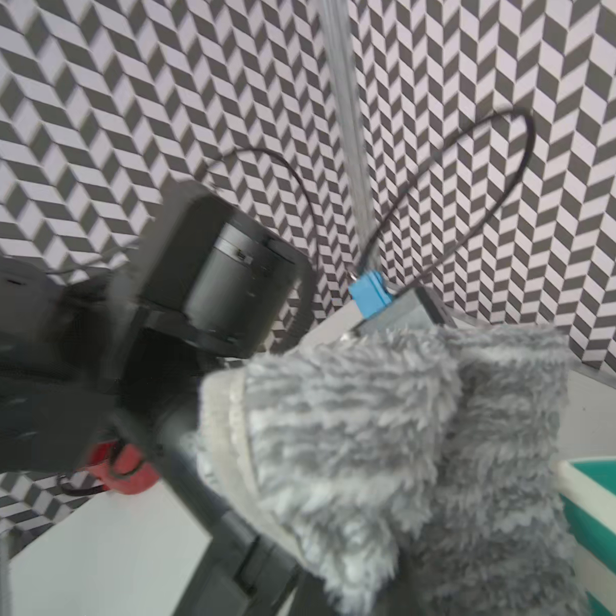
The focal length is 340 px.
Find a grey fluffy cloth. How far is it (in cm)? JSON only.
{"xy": [378, 445], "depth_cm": 6.4}
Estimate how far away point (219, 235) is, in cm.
13.2
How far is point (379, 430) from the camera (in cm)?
6.4
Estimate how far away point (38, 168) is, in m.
0.39
